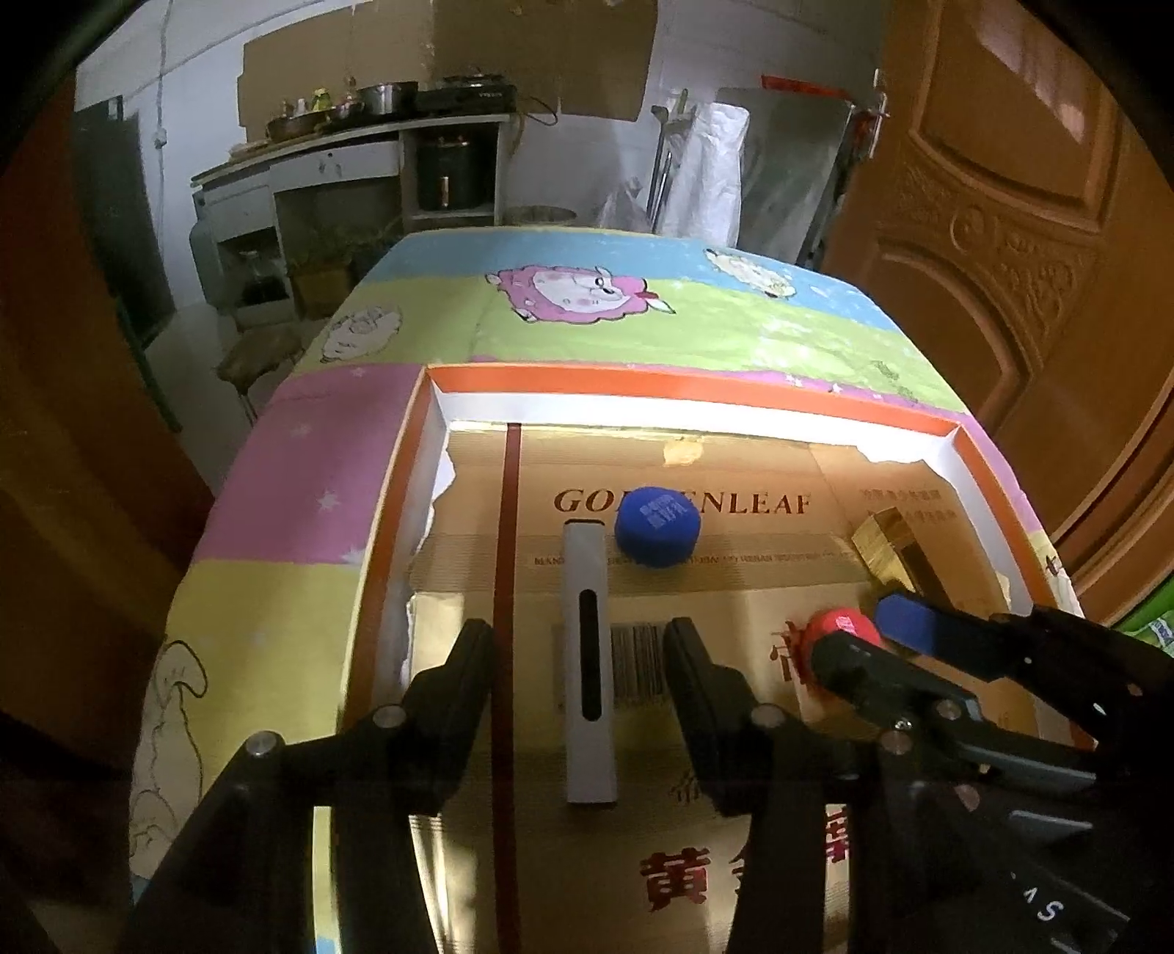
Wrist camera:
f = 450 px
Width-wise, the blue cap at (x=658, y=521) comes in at 1.2 in.
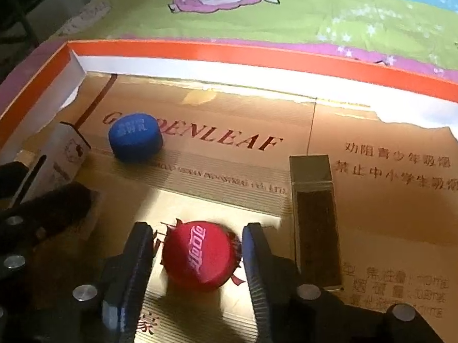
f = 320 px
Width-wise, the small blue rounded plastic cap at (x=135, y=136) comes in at 1.1 in.
